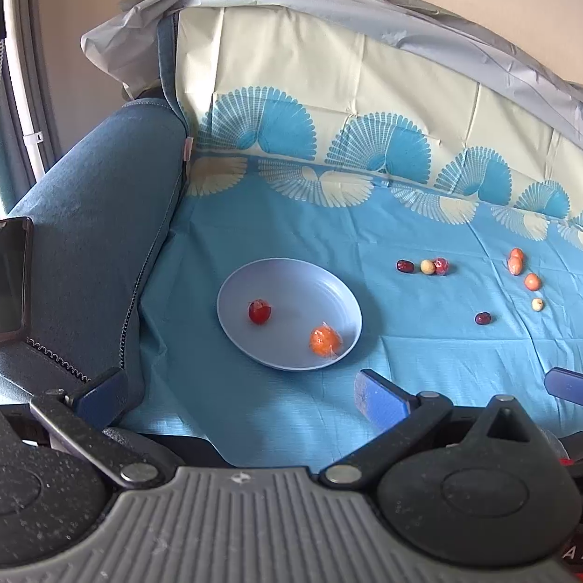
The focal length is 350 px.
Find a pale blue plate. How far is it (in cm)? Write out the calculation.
Pixel: (300, 284)
Opposite edges: (217, 298), (361, 331)
Apparent size = sqrt((361 - 217)^2 + (331 - 298)^2) = 148 px
Real size ≈ 19.9 cm
Depth = focal length * real size / apparent size = 350 * 19.9 / 148 = 47.1 cm
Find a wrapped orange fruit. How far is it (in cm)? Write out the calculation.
Pixel: (325, 340)
Opposite edges: (311, 332), (339, 351)
Apparent size = sqrt((339 - 311)^2 + (351 - 332)^2) = 34 px
Real size ≈ 4.3 cm
Depth = focal length * real size / apparent size = 350 * 4.3 / 34 = 44.3 cm
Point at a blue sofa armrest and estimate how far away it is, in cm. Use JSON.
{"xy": [100, 238], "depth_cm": 37.9}
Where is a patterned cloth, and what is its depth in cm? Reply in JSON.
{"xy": [347, 116], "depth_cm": 68.6}
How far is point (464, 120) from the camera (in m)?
0.66
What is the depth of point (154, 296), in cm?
47.7
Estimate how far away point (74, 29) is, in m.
0.70
